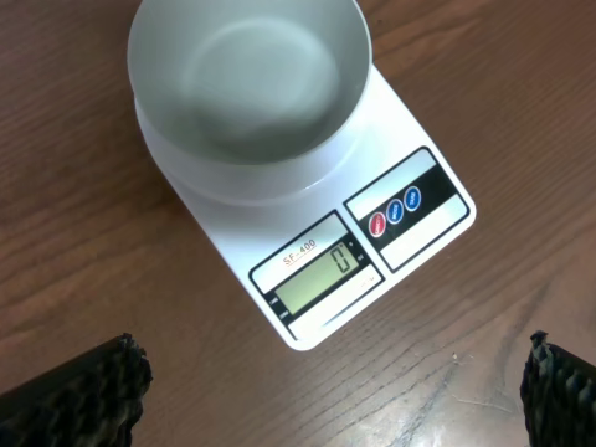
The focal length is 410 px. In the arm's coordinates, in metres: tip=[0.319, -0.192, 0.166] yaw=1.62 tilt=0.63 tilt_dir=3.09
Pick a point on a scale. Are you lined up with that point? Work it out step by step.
Scale: pixel (319, 246)
Spot straight below the gripper: (317, 321)
Offset right in the image ~ 0.000 m
Offset up in the image ~ 0.045 m
Image right, in the arm's axes = (cos(yaw), sin(yaw)) = (cos(1.62), sin(1.62)) = (-0.049, 0.999)
Image up, in the arm's axes = (-sin(yaw), cos(yaw)) = (-0.999, -0.049)
Move = offset right * image right + offset up * image up = 0.000 * (-0.049, 0.999) + 0.045 * (-0.999, -0.049) = (-0.045, -0.002) m
New position = tip + move = (0.319, -0.192) + (-0.045, -0.002) = (0.274, -0.194) m
Length of the move = sqrt((-0.045)**2 + (-0.002)**2) = 0.045 m
Lined up (within 0.02 m)? 0.045 >= 0.02, so no
